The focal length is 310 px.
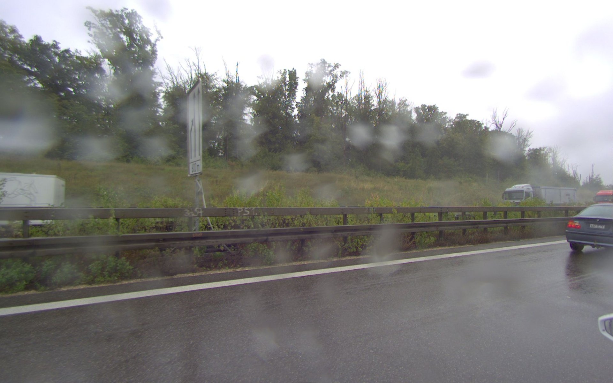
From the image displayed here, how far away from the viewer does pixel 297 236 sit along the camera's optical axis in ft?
24.6

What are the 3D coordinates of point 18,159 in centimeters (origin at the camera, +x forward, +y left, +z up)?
(2818, 2606, 300)

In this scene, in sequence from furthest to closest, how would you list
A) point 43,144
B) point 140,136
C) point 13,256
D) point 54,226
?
1. point 140,136
2. point 43,144
3. point 54,226
4. point 13,256

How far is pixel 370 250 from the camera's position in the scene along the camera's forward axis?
843 centimetres

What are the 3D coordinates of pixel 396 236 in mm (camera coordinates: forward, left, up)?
(9330, -2604, -1200)

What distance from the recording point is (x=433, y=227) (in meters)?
9.98

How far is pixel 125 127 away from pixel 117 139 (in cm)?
283

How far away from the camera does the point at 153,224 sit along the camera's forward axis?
739 centimetres

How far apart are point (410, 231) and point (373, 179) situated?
39.7m

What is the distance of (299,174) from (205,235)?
119 feet

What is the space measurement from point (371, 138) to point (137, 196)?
187 ft

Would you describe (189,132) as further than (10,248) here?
Yes

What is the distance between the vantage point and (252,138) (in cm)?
7624

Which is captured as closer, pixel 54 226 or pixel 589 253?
pixel 54 226

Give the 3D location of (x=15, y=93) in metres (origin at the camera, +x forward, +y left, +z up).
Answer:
(36.46, 33.98, 11.18)

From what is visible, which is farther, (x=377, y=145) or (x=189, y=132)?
(x=377, y=145)

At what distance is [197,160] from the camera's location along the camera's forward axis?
7.54 metres

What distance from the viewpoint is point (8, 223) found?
6.94m

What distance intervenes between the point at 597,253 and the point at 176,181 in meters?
31.5

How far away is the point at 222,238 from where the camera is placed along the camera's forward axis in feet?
21.6

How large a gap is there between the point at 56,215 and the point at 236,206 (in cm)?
382

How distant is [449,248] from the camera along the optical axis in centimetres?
888

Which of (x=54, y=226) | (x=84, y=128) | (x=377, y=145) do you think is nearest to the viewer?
(x=54, y=226)
